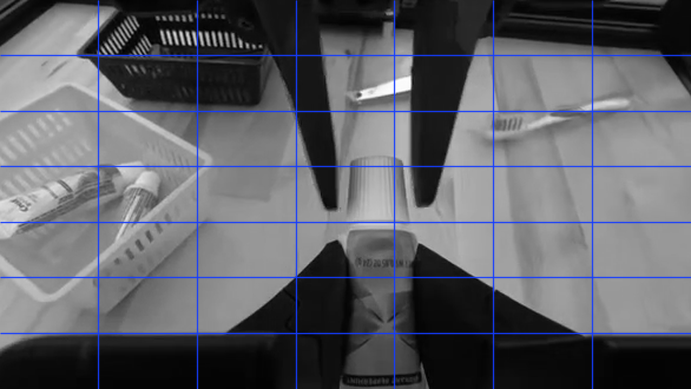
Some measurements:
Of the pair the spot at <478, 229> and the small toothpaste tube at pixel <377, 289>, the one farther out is the spot at <478, 229>.
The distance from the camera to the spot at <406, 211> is 10 cm.
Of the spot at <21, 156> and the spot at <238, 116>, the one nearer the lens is the spot at <21, 156>.
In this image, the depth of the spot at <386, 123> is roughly 34 cm.
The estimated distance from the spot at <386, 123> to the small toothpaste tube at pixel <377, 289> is 27 cm.
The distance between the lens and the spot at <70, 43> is 41 cm.
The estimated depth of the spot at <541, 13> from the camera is 44 cm.
